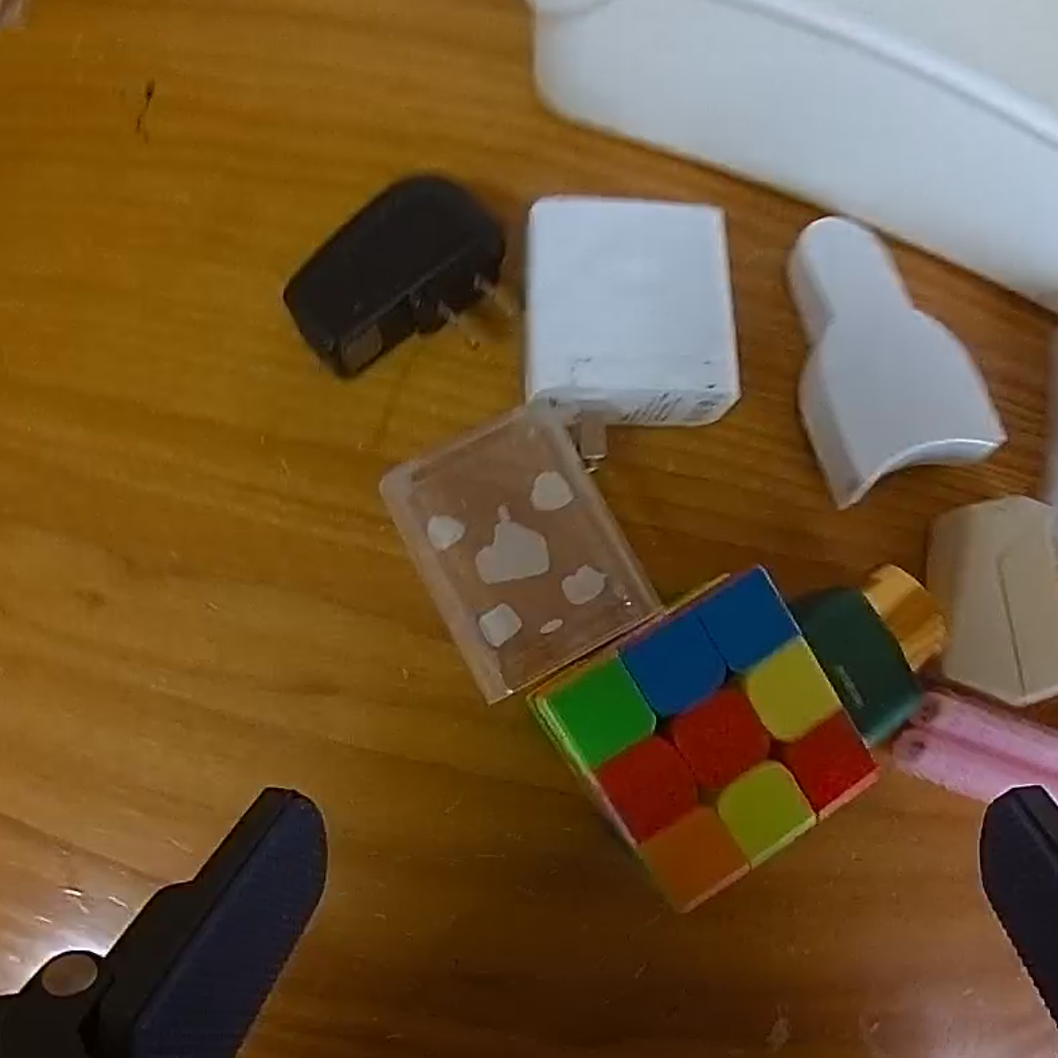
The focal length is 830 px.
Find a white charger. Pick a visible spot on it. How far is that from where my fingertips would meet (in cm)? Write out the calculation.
Where the fingertips would meet: at (645, 780), depth ≈ 13.1 cm
White charger: at (632, 312), depth ≈ 20.1 cm
Ahead = object depth - fingertip depth = 20.1 - 13.1 = 7.0 cm
Right of the fingertips ≈ -0.3 cm
Down from the fingertips ≈ -9.8 cm
Distance = √(ahead² + right² + down²) = √(7.0² + (-0.3)² + (-9.8)²) = 12.0 cm
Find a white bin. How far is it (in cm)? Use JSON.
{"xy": [928, 3], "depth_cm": 28.3}
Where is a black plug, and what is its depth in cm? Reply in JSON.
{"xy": [397, 292], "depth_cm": 19.6}
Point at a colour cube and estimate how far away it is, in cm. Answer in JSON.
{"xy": [713, 729], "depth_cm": 16.7}
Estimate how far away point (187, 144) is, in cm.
21.2
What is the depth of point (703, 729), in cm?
16.7
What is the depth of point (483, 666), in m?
0.198
